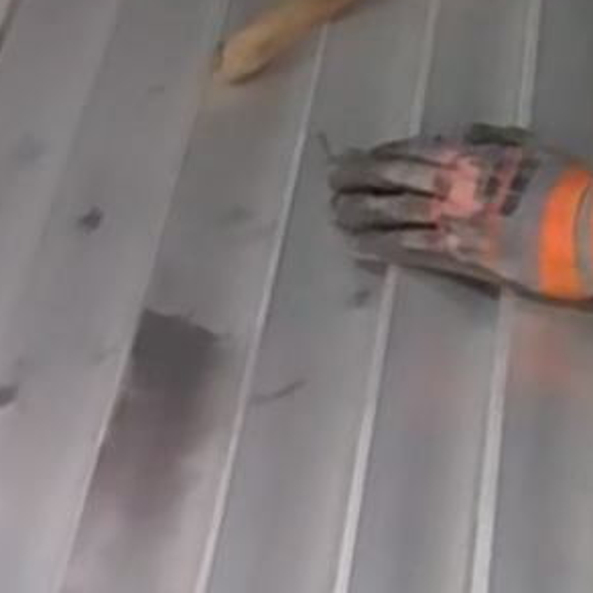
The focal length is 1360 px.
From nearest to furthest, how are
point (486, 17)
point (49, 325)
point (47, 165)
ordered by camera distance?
point (49, 325)
point (47, 165)
point (486, 17)

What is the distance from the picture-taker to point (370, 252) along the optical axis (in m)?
0.881

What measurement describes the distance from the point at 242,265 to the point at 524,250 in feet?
0.583

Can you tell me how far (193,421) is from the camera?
0.805 m

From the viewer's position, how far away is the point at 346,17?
3.364ft

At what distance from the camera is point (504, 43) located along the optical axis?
3.361ft

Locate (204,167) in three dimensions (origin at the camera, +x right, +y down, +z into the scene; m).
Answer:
(-0.062, -0.085, 0.916)

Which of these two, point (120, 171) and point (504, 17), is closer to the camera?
point (120, 171)

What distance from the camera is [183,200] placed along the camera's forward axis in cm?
89.9

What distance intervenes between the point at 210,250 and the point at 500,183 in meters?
0.188

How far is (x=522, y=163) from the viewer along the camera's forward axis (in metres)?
0.864

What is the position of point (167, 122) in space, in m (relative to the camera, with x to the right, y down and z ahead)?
(-0.092, -0.123, 0.983)

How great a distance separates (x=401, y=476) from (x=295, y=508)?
0.063 m

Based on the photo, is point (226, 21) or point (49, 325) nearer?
point (49, 325)

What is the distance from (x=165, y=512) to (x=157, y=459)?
0.111 feet

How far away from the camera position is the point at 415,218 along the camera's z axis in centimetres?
86.4

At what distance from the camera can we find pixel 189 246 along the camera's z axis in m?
0.879

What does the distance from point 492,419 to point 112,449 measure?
22.8 cm

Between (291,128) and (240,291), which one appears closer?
(240,291)

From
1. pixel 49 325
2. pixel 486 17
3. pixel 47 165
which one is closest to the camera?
pixel 49 325

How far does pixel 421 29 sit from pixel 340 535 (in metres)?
0.432

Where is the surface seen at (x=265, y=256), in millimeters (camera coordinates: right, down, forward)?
(-21, -25, 884)

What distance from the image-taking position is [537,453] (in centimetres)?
77.3
